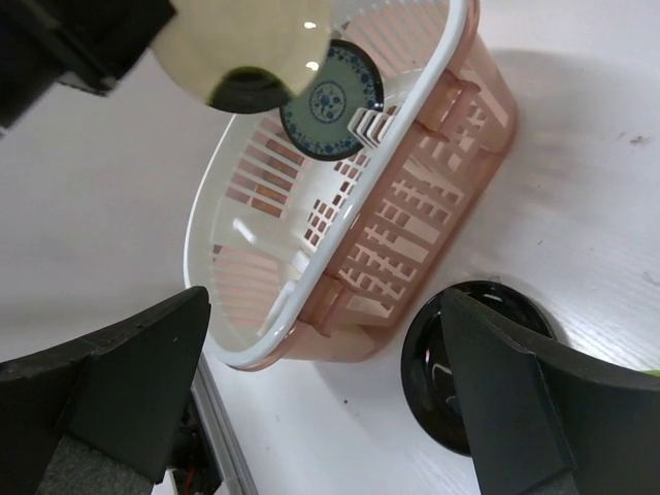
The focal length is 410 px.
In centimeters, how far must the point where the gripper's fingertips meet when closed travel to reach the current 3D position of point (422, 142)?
20.8

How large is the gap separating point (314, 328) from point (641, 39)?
1.265ft

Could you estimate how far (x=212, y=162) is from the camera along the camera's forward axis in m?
0.546

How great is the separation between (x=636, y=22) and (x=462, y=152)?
0.660ft

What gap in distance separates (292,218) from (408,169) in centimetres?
31.7

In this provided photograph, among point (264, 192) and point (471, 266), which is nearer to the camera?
point (471, 266)

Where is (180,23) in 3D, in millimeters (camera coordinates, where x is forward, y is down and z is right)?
(326, -180, -129)

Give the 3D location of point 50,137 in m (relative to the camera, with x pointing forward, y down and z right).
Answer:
(0.620, -0.166, -0.448)

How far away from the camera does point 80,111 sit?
0.626 m

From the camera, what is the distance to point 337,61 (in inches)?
19.84

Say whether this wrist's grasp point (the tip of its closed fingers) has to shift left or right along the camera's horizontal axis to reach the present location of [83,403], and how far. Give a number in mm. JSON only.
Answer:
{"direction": "left", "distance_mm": 44}

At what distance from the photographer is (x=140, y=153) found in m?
0.693

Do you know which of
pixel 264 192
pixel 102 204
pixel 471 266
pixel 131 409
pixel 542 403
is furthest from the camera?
pixel 102 204

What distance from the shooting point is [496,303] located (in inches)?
14.03

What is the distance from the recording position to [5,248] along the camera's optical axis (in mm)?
651

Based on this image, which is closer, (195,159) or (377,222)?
(377,222)

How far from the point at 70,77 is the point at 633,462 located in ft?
1.121

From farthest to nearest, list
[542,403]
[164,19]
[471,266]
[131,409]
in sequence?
[471,266] → [164,19] → [131,409] → [542,403]

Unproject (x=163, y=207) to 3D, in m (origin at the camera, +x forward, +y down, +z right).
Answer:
(0.750, -0.068, -0.327)

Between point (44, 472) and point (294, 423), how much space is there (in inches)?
18.75

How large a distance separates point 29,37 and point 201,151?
1.660 feet

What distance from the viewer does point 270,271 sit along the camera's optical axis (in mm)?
584

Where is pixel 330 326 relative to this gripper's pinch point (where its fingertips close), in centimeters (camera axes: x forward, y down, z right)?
(17.0, 4.5, -0.1)

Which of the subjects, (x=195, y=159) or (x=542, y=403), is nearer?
(x=542, y=403)

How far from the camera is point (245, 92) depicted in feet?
1.183

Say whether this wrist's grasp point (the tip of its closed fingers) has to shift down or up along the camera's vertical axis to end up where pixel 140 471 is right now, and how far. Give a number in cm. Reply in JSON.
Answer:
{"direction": "down", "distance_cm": 3.8}

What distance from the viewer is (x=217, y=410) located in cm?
63.3
